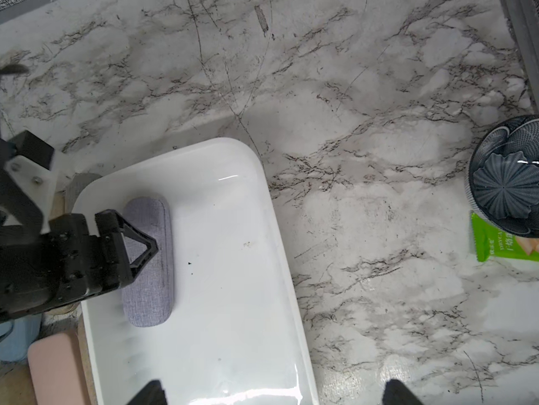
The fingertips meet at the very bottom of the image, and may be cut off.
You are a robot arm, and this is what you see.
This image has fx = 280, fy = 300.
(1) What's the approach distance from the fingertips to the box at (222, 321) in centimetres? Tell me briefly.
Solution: Around 23.1 cm forward.
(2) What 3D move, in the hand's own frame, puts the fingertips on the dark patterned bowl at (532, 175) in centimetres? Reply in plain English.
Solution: Estimate: 28.7 cm to the right, 0.6 cm up and 25.6 cm forward.
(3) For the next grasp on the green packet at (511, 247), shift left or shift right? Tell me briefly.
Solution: Right, that's it.
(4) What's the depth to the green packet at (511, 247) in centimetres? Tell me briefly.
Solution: Approximately 32.1 cm.
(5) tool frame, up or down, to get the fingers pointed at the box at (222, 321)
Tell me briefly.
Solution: Go down.
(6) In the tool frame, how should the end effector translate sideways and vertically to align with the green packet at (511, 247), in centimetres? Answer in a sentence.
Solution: Move the gripper 26.5 cm to the right and 6.2 cm down.
